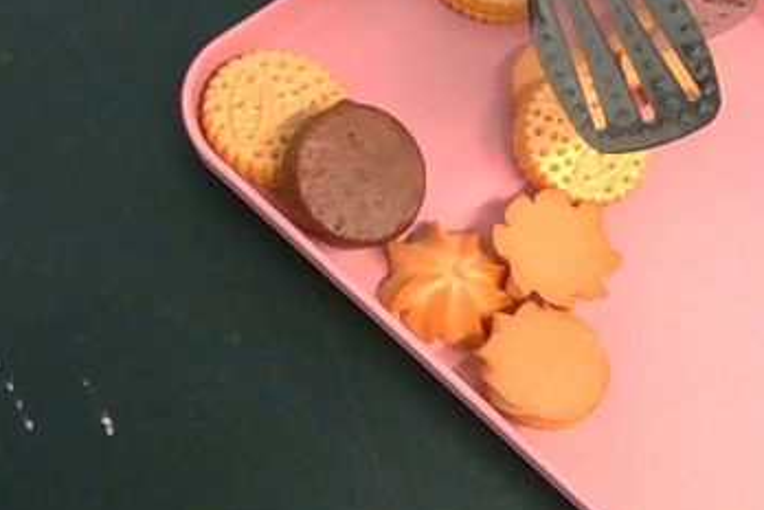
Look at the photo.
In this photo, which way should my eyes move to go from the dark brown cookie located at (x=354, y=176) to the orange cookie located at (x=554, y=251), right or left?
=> Right.
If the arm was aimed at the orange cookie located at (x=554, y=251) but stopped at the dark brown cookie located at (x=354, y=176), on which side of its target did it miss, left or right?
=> Left.
